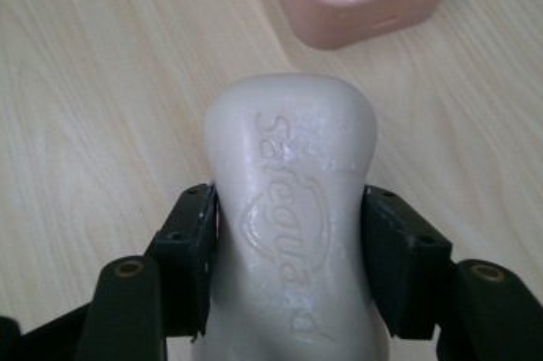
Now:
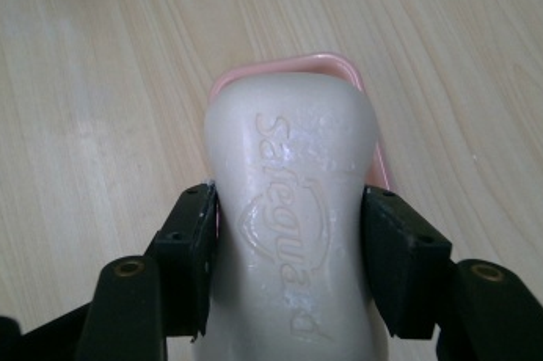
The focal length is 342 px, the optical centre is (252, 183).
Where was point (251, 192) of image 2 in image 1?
moved
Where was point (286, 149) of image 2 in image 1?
moved
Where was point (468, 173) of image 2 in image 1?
out of view
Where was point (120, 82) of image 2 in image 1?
out of view
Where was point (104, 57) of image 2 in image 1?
out of view
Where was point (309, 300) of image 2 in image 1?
moved
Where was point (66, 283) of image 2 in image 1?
[113, 68]
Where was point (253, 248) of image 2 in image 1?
moved
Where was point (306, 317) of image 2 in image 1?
moved
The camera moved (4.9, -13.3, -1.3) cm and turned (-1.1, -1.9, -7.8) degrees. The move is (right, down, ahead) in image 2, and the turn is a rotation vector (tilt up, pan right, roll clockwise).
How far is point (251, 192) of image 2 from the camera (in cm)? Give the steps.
In image 1: it moved, so can't triangulate
Depth by eye ~ 7.1 cm
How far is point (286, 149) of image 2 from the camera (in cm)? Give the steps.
In image 1: it moved, so can't triangulate
Depth by eye ~ 7.1 cm
